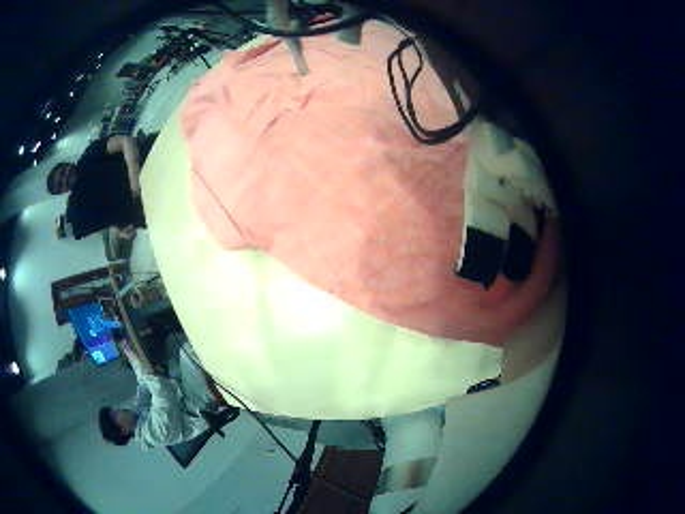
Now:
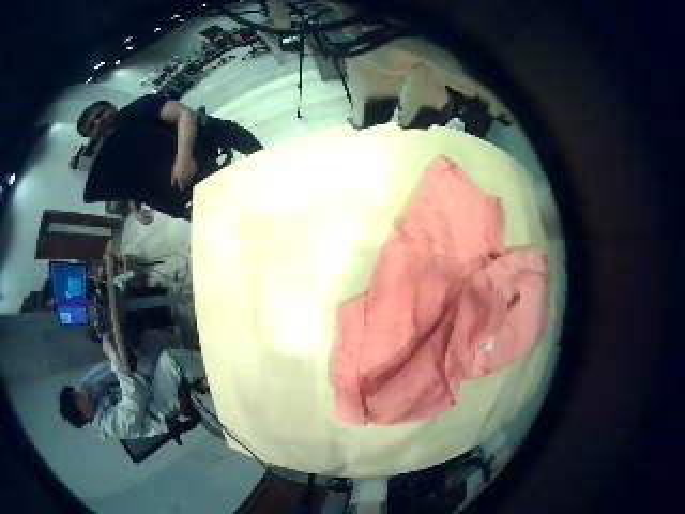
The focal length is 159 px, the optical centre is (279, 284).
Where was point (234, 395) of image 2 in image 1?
[195, 321]
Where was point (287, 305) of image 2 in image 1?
[188, 192]
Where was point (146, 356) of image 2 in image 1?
[171, 359]
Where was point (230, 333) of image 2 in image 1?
[171, 253]
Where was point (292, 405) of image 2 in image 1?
[228, 296]
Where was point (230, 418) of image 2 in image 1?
[207, 359]
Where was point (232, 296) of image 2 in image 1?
[164, 221]
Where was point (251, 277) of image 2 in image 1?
[169, 196]
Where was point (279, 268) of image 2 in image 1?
[179, 174]
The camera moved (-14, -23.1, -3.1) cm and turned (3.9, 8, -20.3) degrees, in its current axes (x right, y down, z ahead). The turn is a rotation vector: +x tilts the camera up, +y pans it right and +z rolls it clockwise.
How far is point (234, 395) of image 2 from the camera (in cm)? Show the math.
Same point in image 1: (195, 321)
Lens distortion: too large to triangulate
Depth ~ 31.5 cm
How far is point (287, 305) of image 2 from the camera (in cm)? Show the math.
Same point in image 1: (188, 192)
Lens distortion: too large to triangulate
Depth ~ 25.5 cm
